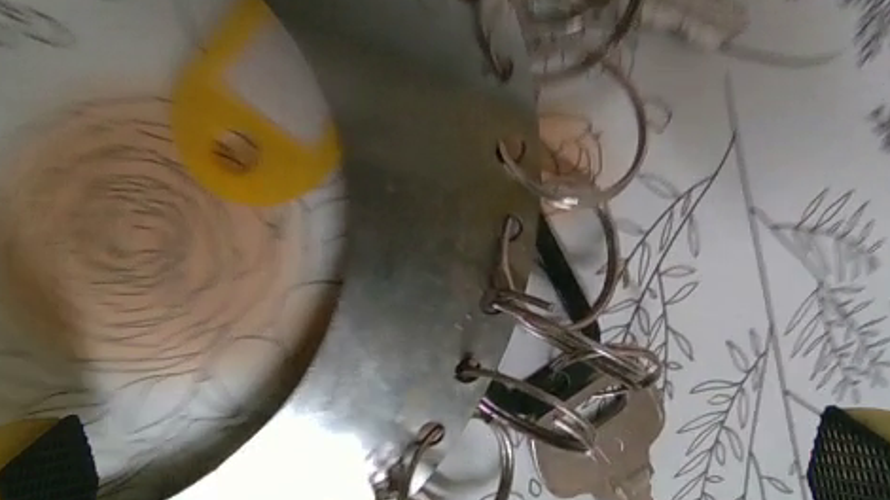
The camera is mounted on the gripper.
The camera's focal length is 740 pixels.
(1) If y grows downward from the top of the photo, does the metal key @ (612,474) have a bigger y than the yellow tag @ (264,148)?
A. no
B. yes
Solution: B
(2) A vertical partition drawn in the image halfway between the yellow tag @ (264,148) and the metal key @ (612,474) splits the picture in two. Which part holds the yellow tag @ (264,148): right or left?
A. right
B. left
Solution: B
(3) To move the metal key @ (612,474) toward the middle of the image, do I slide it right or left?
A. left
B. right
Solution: A
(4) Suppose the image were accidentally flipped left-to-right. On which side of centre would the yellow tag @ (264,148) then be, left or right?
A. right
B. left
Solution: A
